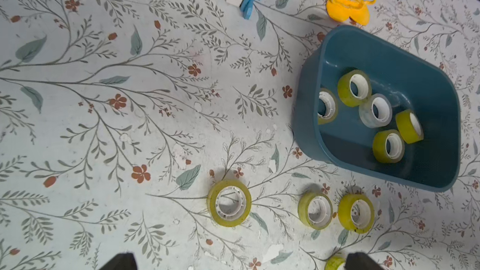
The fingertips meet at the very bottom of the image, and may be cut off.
Q: How far must I push the gripper forward so the fingertips line up with the storage box at (434, 86)? [centimeters] No need to be exact. Reply in plain English.
A: Along the gripper's pointing direction, the storage box at (434, 86) lies ahead of the fingertips by 29 cm.
Q: My fingers vs the storage box at (434, 86): how far apart, left to right? [centimeters] No need to be exact. Reply in plain English.
A: The side offset from the fingertips to the storage box at (434, 86) works out to 29 cm to the right.
